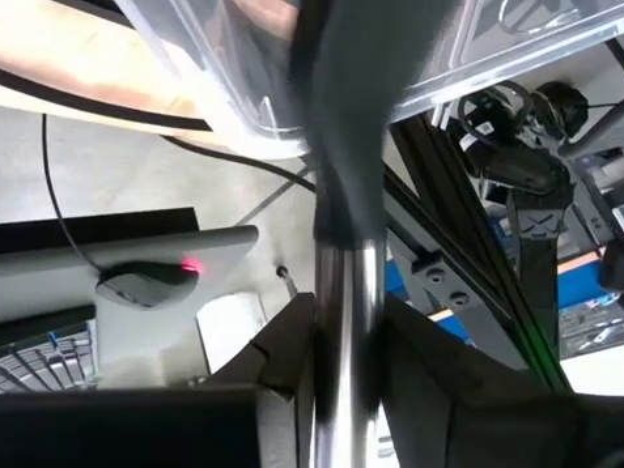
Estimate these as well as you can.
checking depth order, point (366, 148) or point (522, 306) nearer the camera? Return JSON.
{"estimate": "point (366, 148)"}
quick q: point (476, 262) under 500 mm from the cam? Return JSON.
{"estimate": true}
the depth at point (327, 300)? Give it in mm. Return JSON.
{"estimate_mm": 85}
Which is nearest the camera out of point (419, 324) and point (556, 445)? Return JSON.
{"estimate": "point (556, 445)"}
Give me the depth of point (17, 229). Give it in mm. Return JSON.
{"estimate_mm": 388}
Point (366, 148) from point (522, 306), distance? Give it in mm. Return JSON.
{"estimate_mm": 198}
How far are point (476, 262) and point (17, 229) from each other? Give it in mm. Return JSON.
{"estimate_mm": 395}
